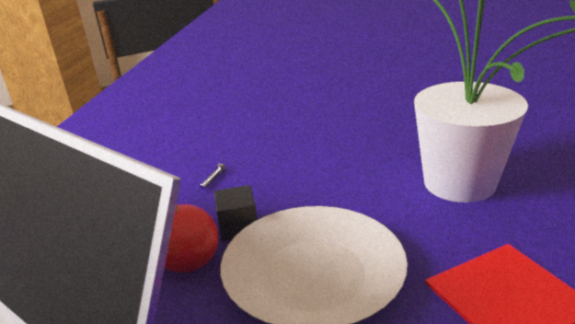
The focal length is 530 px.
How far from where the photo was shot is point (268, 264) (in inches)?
22.26

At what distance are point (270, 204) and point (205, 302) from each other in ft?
0.580

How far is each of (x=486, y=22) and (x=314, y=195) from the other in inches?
31.04

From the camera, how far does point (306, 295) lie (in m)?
0.522

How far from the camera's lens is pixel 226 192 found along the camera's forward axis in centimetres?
62.0

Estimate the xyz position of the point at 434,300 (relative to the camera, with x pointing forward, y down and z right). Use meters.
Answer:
(0.511, 0.132, 0.141)

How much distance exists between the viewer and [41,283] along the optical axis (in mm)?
475

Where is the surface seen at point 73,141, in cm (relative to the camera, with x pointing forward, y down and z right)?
(44.8, -1.8, -18.2)

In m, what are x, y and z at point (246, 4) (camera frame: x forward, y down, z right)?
(1.575, -0.459, -0.121)

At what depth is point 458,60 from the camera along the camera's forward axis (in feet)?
3.456

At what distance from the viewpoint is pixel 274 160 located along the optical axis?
766 mm

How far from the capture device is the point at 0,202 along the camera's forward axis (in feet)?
1.704

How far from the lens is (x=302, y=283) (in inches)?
21.12

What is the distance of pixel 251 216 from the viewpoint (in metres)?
0.601

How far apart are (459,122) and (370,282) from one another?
0.654 ft
